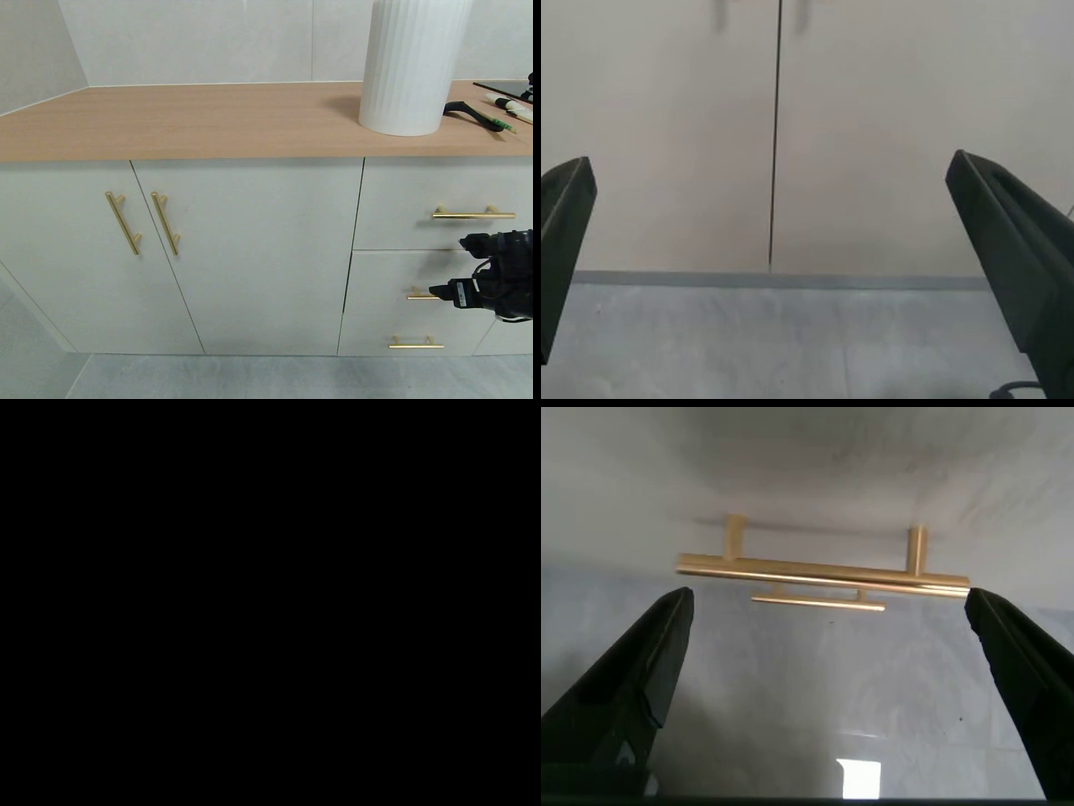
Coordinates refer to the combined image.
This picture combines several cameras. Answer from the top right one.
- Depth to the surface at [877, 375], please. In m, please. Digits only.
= 0.76
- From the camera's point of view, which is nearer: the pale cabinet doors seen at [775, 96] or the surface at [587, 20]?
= surface at [587, 20]
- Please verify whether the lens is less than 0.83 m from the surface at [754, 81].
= Yes
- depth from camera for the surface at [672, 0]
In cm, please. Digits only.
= 43
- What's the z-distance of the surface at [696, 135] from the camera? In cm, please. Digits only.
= 54
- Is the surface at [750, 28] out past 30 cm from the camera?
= Yes
